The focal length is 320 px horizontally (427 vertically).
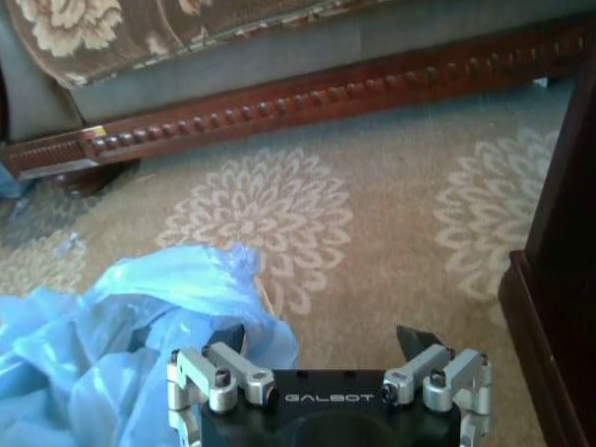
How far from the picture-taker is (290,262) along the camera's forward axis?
61.8 cm

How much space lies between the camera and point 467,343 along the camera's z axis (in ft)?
1.494

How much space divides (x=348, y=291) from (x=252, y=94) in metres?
0.387

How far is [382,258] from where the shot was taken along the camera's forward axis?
57.5 centimetres

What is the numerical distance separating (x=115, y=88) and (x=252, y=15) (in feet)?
1.234

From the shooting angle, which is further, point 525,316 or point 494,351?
point 494,351

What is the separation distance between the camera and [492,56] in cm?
62.6

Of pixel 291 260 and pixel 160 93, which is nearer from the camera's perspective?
pixel 291 260

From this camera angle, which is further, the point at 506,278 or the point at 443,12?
the point at 443,12

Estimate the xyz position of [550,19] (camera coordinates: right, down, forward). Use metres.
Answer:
(0.474, -0.288, 0.596)

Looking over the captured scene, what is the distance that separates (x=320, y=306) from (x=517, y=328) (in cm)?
28.7

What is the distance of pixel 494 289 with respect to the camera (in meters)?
0.493

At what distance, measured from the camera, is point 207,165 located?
34.34 inches

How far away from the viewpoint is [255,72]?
0.685 metres

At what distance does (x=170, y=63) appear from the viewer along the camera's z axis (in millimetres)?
682

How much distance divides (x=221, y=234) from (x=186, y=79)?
0.266m

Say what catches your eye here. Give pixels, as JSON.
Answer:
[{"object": "garbage bag", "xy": [133, 320]}]

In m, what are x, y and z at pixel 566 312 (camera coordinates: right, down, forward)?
(0.318, 0.079, 0.372)
